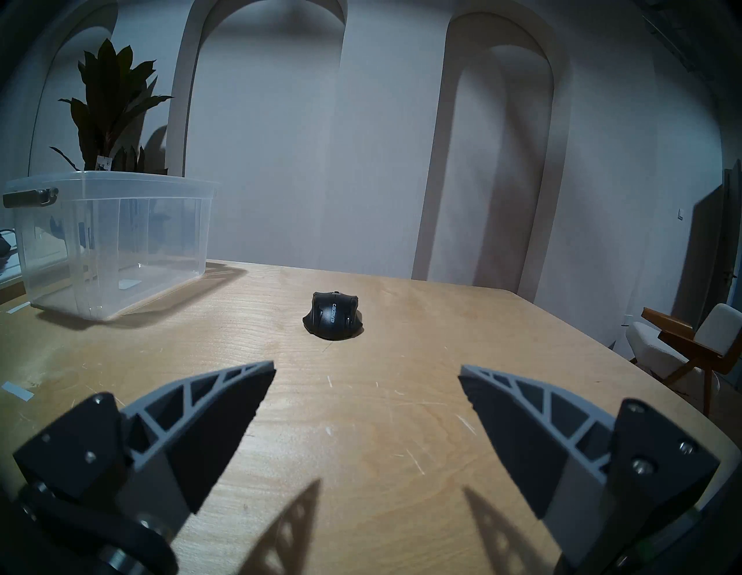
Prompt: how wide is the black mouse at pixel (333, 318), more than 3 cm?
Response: yep

